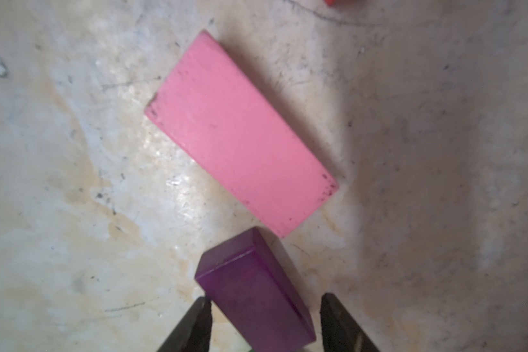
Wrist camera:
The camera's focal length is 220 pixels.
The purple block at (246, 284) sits 1.7cm from the gripper's fingertips.
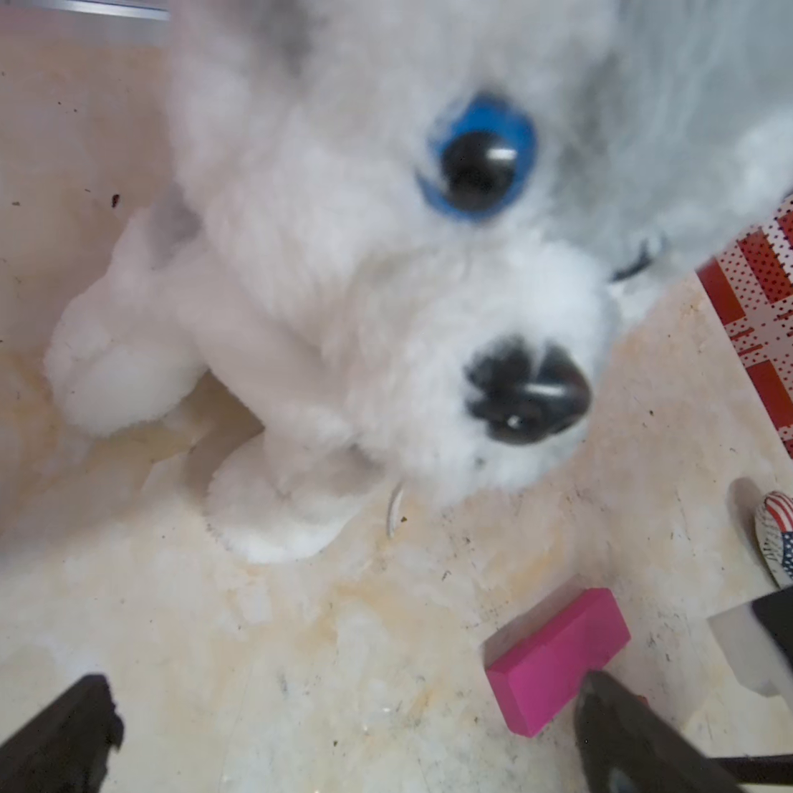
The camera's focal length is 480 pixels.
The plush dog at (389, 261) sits 7.7cm from the gripper's fingertips.
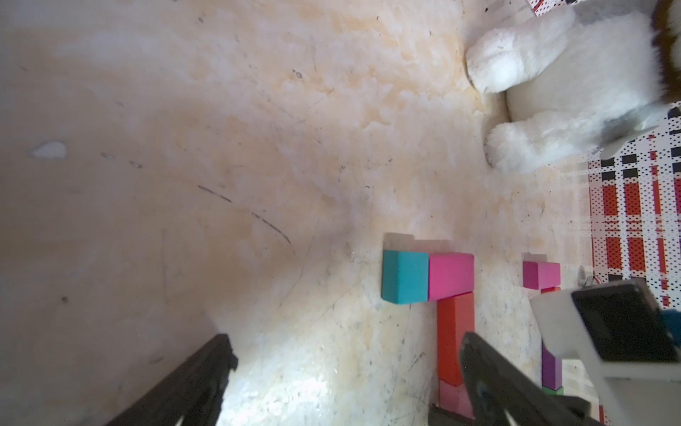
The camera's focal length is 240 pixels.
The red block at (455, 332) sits 12.1cm from the gripper's fingertips.
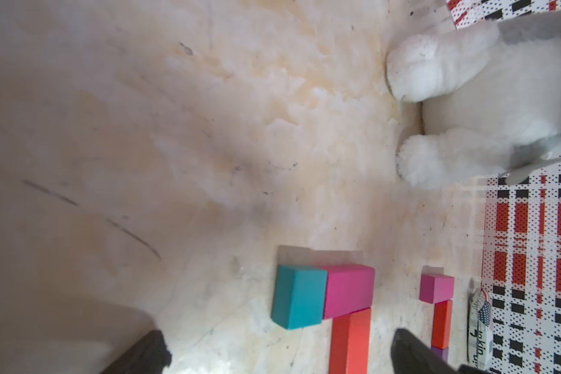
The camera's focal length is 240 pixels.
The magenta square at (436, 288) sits 27.1cm from the gripper's fingertips.
